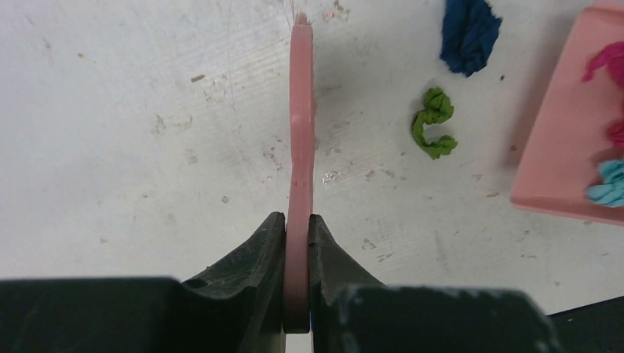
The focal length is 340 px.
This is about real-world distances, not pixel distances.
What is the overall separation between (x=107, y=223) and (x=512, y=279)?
1.335ft

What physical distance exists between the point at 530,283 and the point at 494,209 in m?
0.098

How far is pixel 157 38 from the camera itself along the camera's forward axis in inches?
10.69

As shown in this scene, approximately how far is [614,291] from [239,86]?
0.415 metres

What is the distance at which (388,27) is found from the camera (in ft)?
0.866

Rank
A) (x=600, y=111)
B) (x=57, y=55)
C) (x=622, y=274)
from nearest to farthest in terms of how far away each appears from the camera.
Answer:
(x=600, y=111), (x=57, y=55), (x=622, y=274)

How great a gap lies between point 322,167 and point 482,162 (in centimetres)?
14.0

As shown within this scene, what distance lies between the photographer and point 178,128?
296mm

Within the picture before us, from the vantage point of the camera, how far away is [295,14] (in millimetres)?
263

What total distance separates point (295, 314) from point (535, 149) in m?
0.283

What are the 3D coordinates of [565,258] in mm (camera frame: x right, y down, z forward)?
(247, 80, 327)

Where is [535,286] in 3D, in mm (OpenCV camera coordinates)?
(226, 112, 340)

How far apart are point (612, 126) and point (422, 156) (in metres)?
0.133

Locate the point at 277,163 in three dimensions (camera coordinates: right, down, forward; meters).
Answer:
(-0.031, -0.011, 0.304)

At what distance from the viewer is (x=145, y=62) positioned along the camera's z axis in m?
0.278

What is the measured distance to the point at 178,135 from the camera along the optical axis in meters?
0.298

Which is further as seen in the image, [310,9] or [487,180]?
[487,180]

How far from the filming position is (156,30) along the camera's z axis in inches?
10.60

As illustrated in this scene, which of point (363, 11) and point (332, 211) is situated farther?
point (332, 211)

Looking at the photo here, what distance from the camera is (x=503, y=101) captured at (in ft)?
0.918

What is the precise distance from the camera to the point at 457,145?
11.55 inches

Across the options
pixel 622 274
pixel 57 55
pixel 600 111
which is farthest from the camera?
pixel 622 274

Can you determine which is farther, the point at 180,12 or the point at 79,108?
the point at 79,108
